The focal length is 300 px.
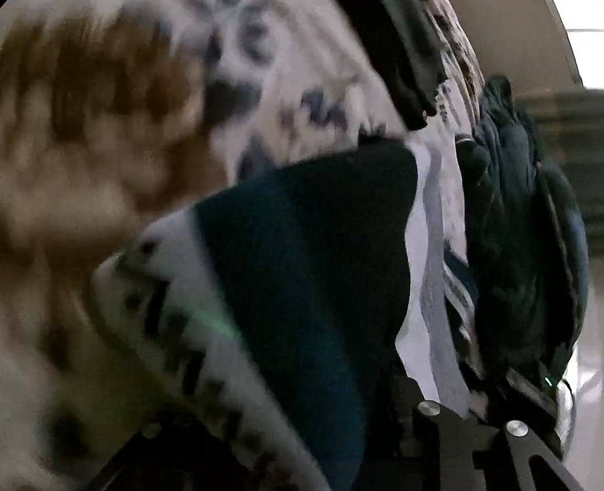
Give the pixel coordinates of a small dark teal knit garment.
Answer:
(309,256)

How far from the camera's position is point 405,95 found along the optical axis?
11.40 inches

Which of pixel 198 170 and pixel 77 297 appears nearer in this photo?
pixel 77 297

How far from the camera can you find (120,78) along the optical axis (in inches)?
3.76

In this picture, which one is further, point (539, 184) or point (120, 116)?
point (539, 184)

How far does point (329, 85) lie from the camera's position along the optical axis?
0.678ft

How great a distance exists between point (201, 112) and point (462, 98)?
55.9 cm

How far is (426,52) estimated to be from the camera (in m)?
0.327

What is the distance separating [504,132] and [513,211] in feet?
0.920

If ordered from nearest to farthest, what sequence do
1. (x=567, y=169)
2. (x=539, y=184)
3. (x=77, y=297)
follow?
(x=77, y=297) → (x=539, y=184) → (x=567, y=169)

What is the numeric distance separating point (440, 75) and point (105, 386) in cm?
50.4

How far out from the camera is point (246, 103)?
149mm

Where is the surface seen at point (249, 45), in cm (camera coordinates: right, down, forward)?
(-3.5, -12.5, 15.0)

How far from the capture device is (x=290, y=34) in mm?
177

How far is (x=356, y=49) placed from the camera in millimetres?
243

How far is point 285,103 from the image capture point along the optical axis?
17.2 centimetres

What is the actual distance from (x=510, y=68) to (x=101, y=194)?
4.345ft

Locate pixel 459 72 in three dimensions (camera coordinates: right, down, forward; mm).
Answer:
(326, -388, 493)
